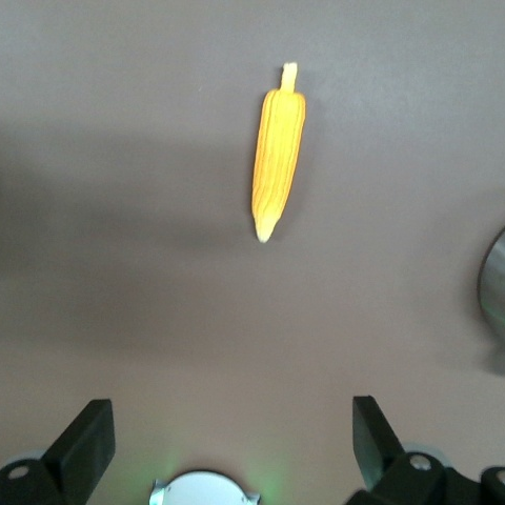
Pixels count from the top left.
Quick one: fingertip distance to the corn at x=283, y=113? Approximately 36.2 centimetres
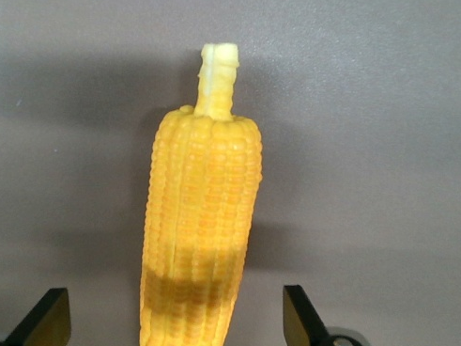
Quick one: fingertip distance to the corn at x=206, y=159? Approximately 6.4 centimetres
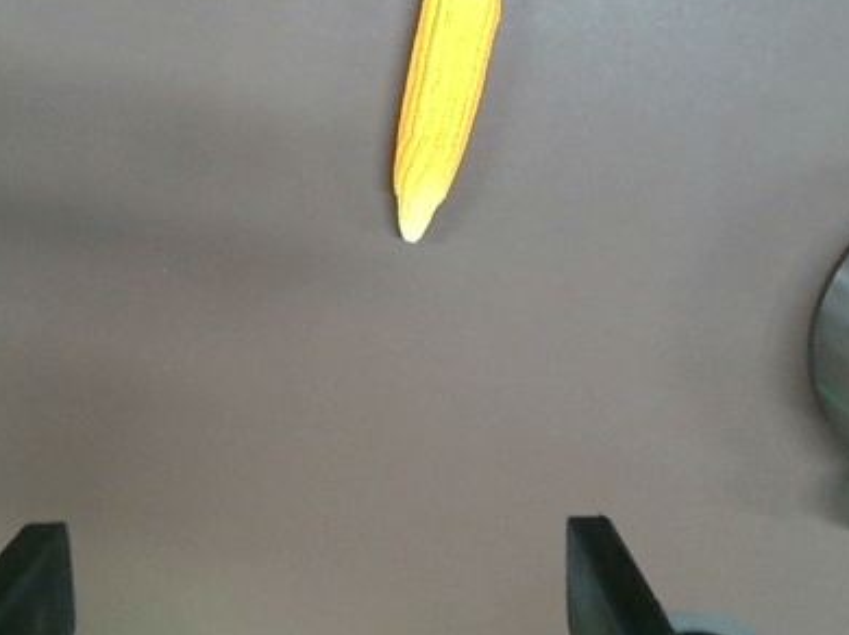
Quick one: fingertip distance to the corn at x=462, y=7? Approximately 41.1 centimetres
